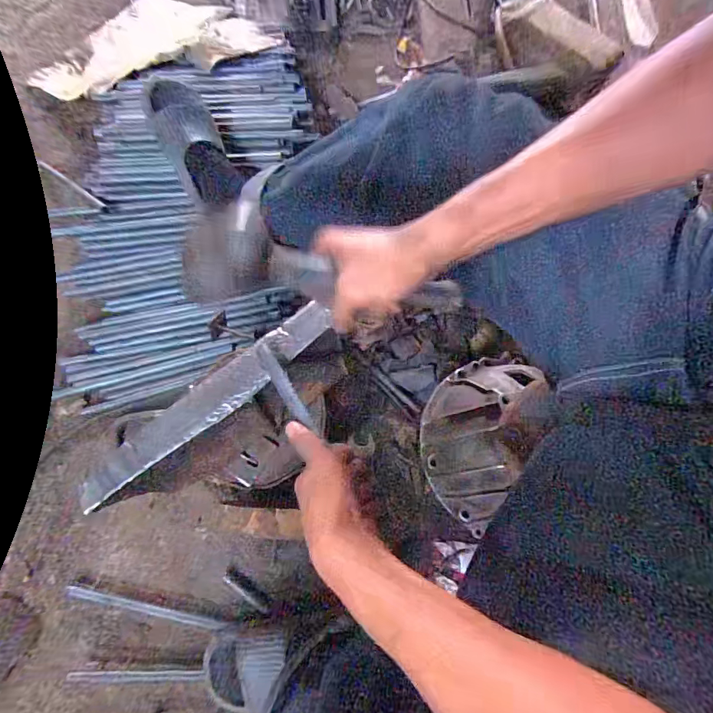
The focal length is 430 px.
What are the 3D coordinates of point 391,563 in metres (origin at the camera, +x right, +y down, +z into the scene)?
(0.023, 0.140, 0.292)

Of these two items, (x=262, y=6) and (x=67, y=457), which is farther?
(x=262, y=6)

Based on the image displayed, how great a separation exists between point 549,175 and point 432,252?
0.091 meters

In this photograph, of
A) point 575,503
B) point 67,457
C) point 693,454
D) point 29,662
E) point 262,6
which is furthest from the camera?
point 262,6

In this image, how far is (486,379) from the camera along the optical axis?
0.715 meters

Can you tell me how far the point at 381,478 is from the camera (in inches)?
30.18

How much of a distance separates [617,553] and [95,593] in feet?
2.377

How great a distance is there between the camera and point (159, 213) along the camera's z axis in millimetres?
822

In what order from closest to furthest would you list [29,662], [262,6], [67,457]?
[29,662] → [67,457] → [262,6]

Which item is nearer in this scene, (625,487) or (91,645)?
(625,487)

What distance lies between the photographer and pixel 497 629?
0.253 m

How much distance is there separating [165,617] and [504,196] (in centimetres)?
73.3

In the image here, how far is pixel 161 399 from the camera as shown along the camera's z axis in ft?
2.556

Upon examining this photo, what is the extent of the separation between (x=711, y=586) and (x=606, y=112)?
29.2cm

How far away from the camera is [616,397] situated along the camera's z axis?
13.13 inches

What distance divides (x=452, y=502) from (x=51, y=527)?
0.657 metres

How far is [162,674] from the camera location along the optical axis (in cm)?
63.3

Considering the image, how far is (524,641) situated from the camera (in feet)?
0.805

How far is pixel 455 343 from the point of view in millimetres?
827

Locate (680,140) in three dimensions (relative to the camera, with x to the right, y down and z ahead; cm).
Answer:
(20.4, -13.6, 27.2)

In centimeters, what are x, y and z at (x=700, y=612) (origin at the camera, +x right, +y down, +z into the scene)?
(19.2, 14.3, 24.2)

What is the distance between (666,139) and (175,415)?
0.461 meters

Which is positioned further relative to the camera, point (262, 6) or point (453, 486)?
point (262, 6)
